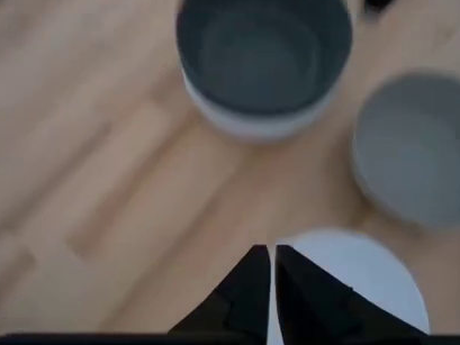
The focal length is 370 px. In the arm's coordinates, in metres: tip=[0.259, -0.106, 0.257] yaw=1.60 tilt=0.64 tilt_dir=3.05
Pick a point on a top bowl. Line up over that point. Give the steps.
Top bowl: pixel (433, 143)
Spot straight below the gripper: (230, 296)
Error right in the image ~ 0.231 m
Error up in the image ~ 0.167 m
Image right, in the arm's axes = (cos(yaw), sin(yaw)) = (cos(1.60), sin(1.60)) = (-0.029, 1.000)
Image up, in the arm's axes = (-sin(yaw), cos(yaw)) = (-1.000, -0.029)
Move = error right * image right + error up * image up = 0.231 * (-0.029, 1.000) + 0.167 * (-1.000, -0.029) = (-0.174, 0.226) m
Goal = tip + move = (0.259, -0.106) + (-0.174, 0.226) = (0.085, 0.120) m
Length of the move = sqrt((-0.174)**2 + 0.226**2) = 0.285 m
Already lined up (within 0.02 m)? 0.285 >= 0.02, so no
